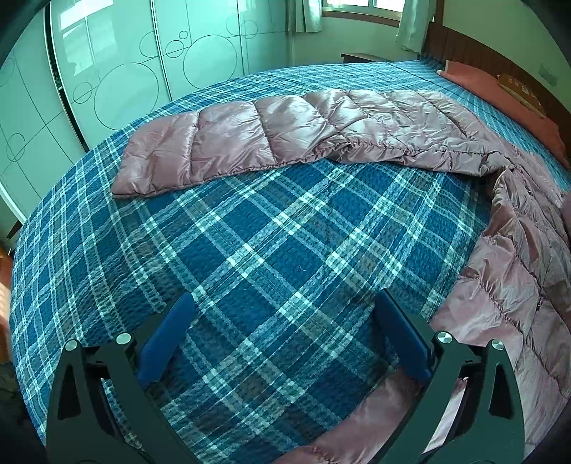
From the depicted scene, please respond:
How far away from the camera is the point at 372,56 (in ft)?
4.12

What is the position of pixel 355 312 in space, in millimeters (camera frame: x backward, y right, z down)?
(-107, 37, 42)

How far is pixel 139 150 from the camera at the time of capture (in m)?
0.16

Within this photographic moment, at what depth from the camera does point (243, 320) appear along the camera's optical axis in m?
0.10

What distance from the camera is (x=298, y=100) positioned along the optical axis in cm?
22.5

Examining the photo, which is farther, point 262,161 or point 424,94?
point 424,94

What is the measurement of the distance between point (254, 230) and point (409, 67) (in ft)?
3.45

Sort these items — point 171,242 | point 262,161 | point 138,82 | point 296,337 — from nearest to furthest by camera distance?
point 296,337
point 171,242
point 262,161
point 138,82

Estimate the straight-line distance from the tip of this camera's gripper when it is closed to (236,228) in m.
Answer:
0.05

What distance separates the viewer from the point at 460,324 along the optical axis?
0.288ft

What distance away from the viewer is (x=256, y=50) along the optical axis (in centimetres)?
159.4

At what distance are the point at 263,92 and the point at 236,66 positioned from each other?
76.86 inches

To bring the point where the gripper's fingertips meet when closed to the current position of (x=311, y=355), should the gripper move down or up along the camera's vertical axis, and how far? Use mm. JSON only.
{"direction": "down", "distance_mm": 24}

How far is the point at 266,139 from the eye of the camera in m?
0.18

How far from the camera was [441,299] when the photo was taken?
4.22 inches

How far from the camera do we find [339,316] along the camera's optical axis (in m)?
0.11

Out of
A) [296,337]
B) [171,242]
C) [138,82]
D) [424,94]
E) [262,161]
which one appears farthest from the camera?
[138,82]

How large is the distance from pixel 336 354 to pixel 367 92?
1.019 feet

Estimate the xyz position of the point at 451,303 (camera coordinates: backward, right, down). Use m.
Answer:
(-0.098, 0.097, 0.041)

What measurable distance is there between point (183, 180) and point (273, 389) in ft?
0.50

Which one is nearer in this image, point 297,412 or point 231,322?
point 297,412

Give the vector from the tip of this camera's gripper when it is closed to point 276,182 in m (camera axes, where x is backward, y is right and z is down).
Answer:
(-0.031, -0.007, -0.072)

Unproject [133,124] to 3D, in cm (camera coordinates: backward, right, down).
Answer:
(-23.8, -22.0, -15.7)

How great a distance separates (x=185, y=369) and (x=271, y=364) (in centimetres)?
4.4

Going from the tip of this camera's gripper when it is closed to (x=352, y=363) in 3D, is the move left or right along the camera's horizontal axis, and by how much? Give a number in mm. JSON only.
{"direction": "right", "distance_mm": 33}

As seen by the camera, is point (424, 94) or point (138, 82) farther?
point (138, 82)

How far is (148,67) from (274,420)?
1991 mm
